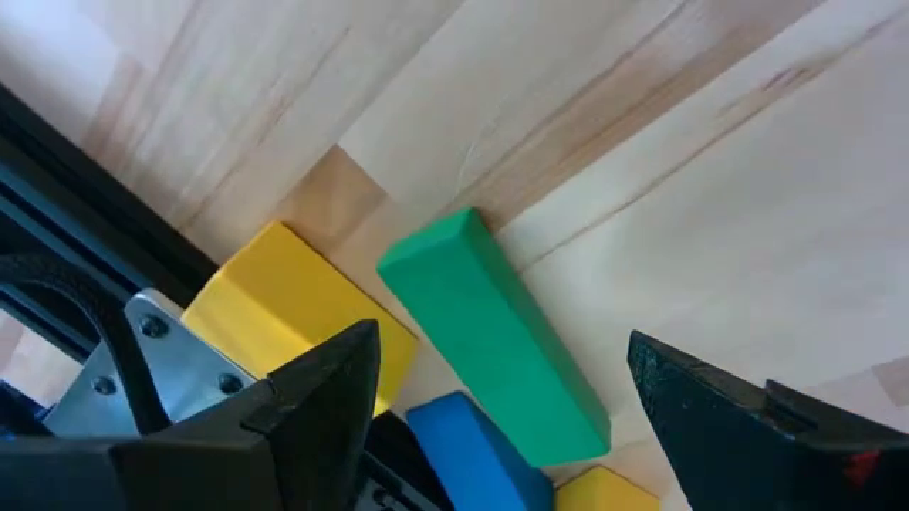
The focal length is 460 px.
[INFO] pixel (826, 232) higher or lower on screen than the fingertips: Higher
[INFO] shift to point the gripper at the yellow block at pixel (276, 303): Left by 6.1cm, then up by 0.1cm
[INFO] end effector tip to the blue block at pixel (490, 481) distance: 8.4cm
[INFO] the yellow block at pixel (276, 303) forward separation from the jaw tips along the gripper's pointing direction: 1.9cm
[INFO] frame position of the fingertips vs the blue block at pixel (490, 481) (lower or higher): Higher
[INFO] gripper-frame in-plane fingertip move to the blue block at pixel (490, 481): Right by 0.1cm, then down by 7.7cm
